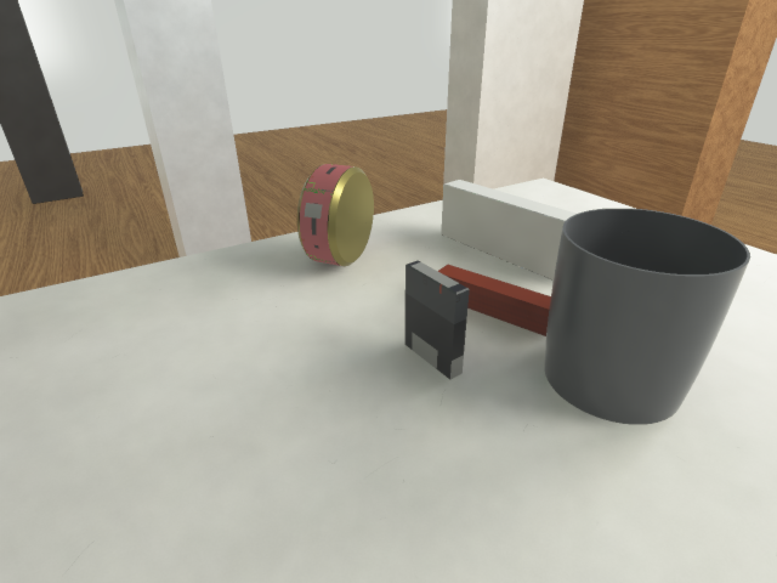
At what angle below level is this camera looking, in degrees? 30
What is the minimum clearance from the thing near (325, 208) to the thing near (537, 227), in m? 0.071
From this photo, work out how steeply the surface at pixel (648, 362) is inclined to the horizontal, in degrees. 88
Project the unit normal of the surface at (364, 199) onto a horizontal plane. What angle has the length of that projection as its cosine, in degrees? 0
